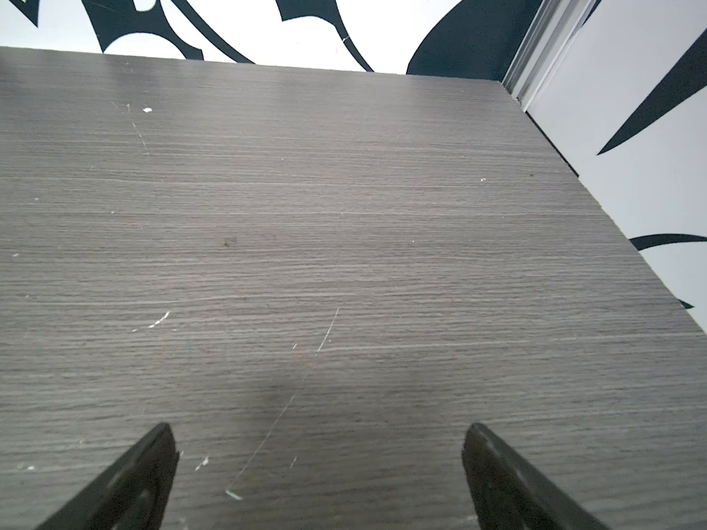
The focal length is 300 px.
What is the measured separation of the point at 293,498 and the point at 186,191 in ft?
0.64

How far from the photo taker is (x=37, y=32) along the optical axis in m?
0.31

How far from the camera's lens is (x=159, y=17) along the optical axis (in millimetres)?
321

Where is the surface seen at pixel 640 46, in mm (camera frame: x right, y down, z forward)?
(275, -197, 316)

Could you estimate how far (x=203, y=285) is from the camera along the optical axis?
169 millimetres

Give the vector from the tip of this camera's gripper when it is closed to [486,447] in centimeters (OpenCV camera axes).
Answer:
(4.6, -0.3, -0.7)

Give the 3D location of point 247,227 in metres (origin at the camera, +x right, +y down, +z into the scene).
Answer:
(-0.075, -0.024, 0.200)

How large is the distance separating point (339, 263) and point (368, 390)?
7.7 cm

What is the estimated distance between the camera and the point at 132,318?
0.15 meters

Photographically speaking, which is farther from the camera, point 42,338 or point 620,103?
point 620,103

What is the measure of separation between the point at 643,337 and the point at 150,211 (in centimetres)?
33.1

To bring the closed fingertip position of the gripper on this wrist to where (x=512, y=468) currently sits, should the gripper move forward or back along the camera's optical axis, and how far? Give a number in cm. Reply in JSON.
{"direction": "back", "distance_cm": 1.7}

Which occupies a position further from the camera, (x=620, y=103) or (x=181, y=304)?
(x=620, y=103)

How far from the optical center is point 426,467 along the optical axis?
0.447 feet

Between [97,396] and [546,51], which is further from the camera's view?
[546,51]

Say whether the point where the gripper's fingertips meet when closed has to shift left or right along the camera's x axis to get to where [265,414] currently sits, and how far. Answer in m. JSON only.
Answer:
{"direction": "left", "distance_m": 0.033}

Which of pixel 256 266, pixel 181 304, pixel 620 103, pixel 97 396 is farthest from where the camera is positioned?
pixel 620 103

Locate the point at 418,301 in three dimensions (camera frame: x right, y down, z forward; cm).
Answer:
(3.9, 2.1, 18.9)

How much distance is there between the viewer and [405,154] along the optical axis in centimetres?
28.4

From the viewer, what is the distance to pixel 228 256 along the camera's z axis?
7.22 inches

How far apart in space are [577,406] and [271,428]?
0.519ft

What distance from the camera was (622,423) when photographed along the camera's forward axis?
0.17 meters

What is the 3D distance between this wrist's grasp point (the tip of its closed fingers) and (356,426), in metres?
0.05

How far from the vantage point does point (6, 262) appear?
155 millimetres

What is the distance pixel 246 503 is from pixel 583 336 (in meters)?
0.20

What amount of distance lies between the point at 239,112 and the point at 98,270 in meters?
0.19

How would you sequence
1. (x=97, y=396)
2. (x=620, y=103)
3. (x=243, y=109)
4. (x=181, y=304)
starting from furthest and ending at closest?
(x=620, y=103) → (x=243, y=109) → (x=181, y=304) → (x=97, y=396)
